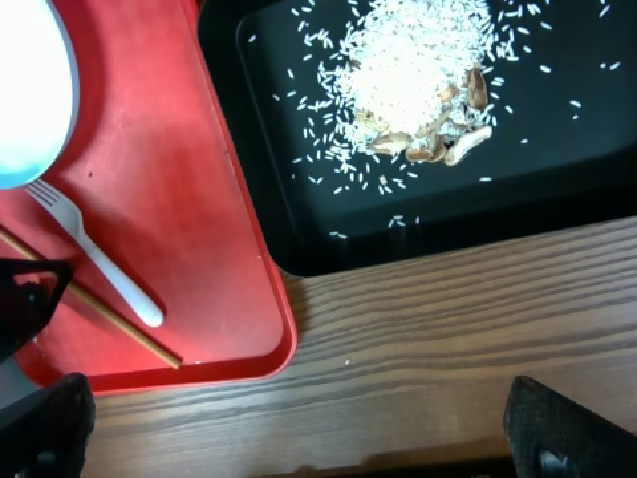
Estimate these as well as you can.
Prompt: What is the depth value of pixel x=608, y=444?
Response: 67 millimeters.

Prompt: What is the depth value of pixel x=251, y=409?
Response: 400 millimeters.

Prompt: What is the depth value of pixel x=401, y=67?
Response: 270 millimeters.

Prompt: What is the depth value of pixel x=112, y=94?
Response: 314 millimeters.

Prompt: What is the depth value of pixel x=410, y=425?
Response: 373 millimeters.

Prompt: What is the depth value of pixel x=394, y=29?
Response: 266 millimeters.

